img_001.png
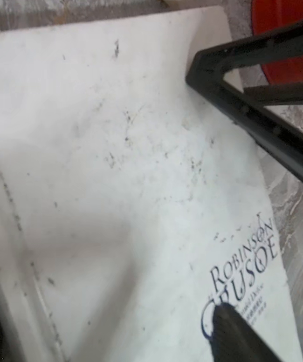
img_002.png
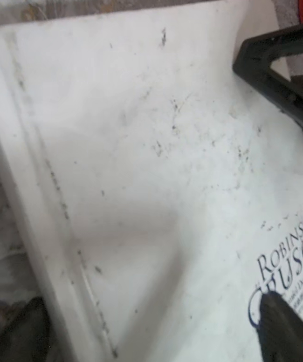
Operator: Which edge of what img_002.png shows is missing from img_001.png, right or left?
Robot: left
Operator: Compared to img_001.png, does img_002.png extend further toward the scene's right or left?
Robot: left
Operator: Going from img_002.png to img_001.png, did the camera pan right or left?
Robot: right
